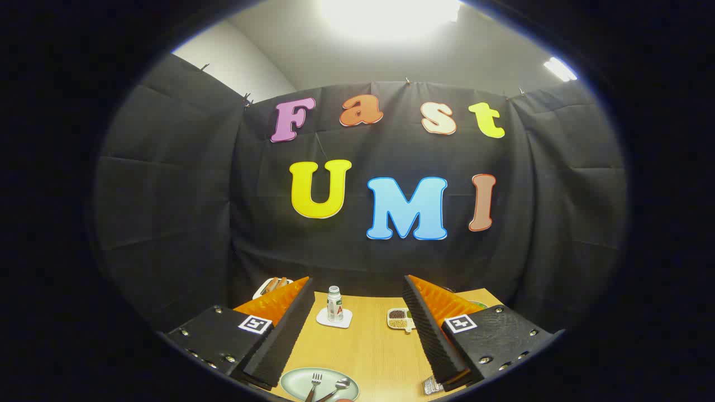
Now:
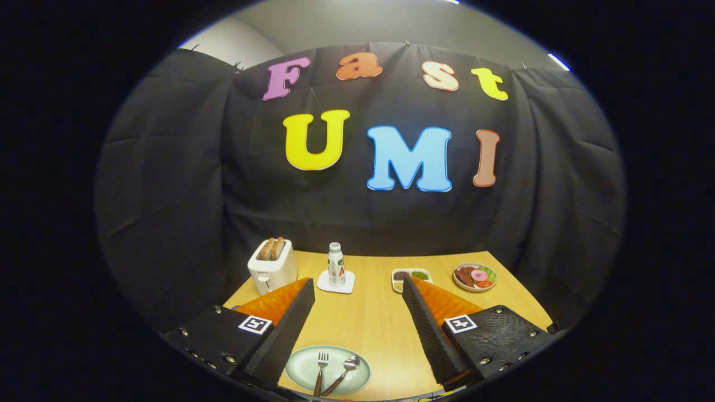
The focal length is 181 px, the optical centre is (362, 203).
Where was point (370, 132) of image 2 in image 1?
[370, 183]
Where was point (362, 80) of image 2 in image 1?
[364, 127]
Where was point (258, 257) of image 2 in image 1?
[262, 292]
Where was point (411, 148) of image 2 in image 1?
[408, 199]
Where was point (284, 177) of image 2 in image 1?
[290, 220]
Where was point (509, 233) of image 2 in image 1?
[506, 269]
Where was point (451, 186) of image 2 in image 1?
[446, 234]
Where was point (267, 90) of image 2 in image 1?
[275, 131]
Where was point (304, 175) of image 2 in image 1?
[309, 220]
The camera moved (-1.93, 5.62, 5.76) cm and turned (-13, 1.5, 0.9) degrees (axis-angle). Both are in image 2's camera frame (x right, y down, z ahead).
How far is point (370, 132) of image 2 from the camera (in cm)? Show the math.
Match in image 1: (370, 183)
Lens distortion: too large to triangulate
Depth ≈ 66.8 cm
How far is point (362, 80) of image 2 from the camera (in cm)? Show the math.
Match in image 1: (364, 127)
Lens distortion: too large to triangulate
Depth ≈ 63.3 cm
